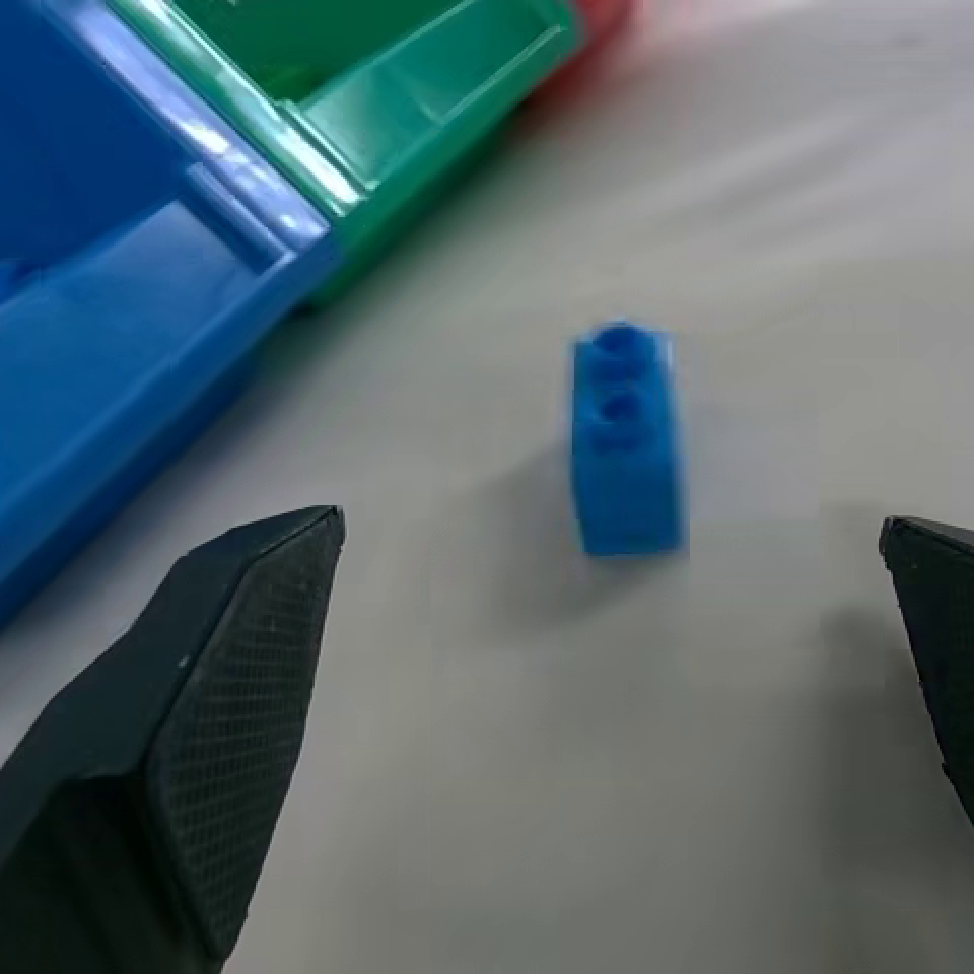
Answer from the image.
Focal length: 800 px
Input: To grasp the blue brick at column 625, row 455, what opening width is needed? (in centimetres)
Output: 1.4 centimetres.
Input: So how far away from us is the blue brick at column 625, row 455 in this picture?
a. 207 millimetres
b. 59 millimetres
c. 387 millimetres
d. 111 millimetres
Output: d
